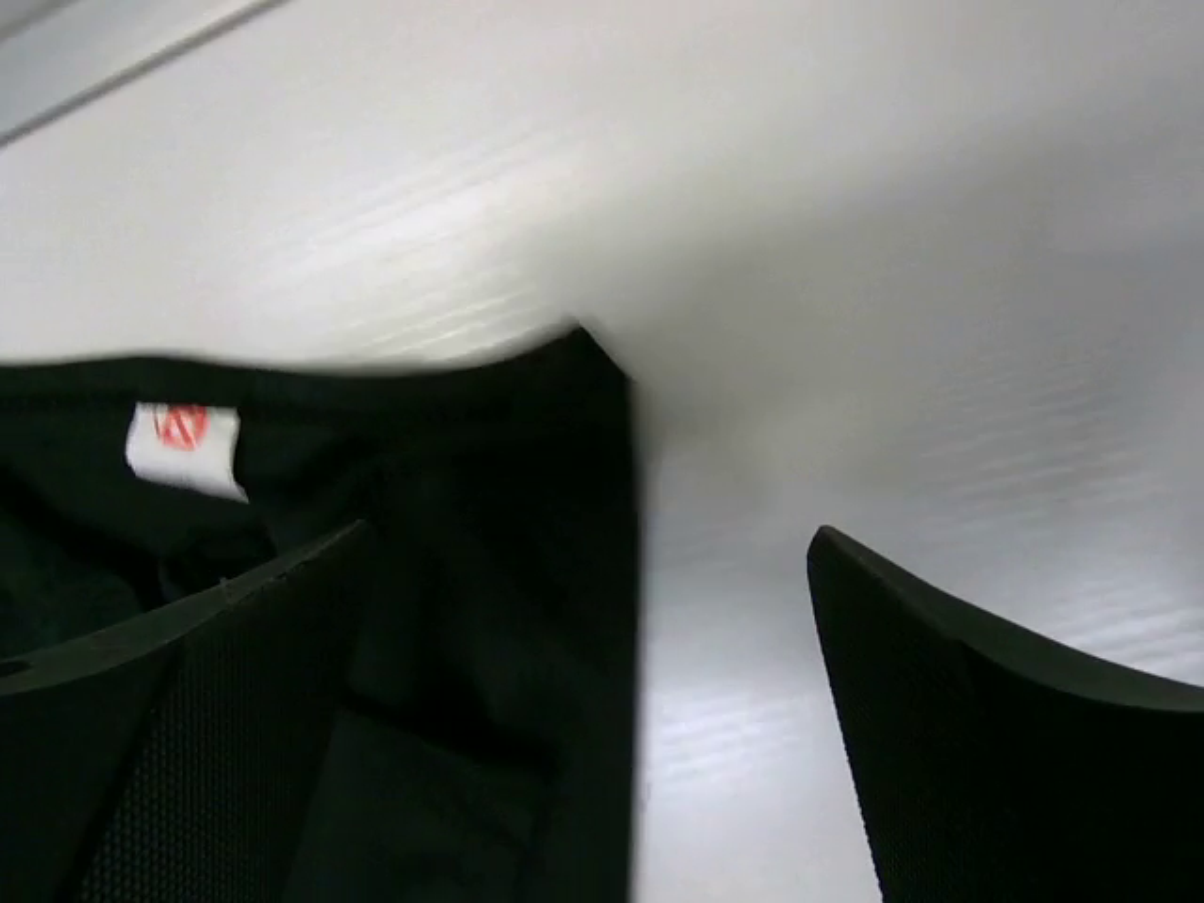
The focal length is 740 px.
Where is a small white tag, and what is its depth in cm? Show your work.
Position in the image: (177, 443)
Edge pixels: (184, 486), (191, 408)
Apparent size = sqrt((191 - 184)**2 + (486 - 408)**2) = 78 px
Real size ~ 2.1 cm
Depth = focal length * real size / apparent size = 740 * 2.1 / 78 = 19.9 cm
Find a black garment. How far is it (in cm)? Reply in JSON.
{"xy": [475, 785], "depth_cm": 19.9}
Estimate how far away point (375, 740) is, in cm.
20.1
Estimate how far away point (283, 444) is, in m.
0.19
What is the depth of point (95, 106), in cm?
18.1
